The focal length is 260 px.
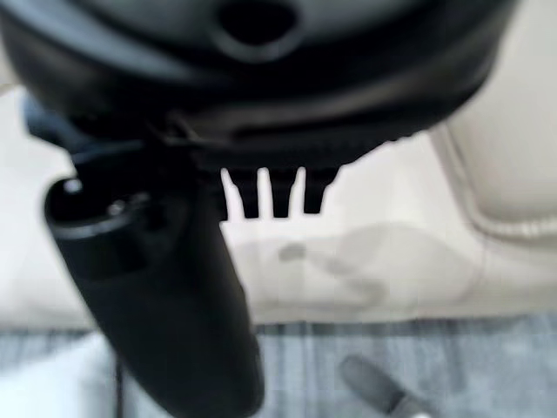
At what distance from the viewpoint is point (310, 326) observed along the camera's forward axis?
1.801 feet

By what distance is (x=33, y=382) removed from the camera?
0.526 m

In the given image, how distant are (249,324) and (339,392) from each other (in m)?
0.496

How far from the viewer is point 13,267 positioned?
331 mm

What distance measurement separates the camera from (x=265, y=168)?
7.7 cm

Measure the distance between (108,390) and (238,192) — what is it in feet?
2.162

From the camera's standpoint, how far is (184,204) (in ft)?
0.223

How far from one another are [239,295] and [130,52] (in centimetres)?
7.8

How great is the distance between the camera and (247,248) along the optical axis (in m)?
0.239

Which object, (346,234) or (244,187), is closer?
(244,187)

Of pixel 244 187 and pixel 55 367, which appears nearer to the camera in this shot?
pixel 244 187

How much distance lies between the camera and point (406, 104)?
56 millimetres

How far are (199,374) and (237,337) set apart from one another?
17 mm

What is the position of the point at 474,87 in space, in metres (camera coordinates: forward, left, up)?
(0.059, -0.044, 0.030)

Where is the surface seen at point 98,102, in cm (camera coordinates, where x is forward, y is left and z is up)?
(5.1, 3.5, 2.3)

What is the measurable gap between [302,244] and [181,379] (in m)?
0.145

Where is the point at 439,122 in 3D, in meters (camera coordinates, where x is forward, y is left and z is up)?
(0.063, -0.039, 0.023)

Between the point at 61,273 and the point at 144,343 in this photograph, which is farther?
the point at 61,273

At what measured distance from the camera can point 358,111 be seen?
0.186 feet

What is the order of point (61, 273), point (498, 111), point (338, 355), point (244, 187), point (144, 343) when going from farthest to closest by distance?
point (338, 355) → point (61, 273) → point (498, 111) → point (244, 187) → point (144, 343)

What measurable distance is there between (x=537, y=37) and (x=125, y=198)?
282 mm

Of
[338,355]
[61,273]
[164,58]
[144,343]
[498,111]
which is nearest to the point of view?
[164,58]

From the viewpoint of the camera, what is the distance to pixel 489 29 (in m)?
0.048
